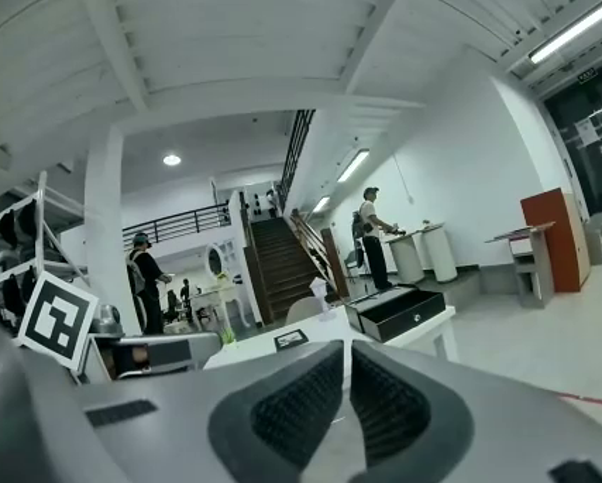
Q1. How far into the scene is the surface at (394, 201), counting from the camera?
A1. The depth is 361.8 centimetres.

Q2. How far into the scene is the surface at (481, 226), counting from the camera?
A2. The depth is 201.0 centimetres.

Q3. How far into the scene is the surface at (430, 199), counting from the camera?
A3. The depth is 275.1 centimetres.

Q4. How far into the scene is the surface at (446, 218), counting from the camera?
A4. The depth is 254.2 centimetres.

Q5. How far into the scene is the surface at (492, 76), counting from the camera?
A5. The depth is 140.5 centimetres.

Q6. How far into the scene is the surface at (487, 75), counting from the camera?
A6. The depth is 139.7 centimetres.

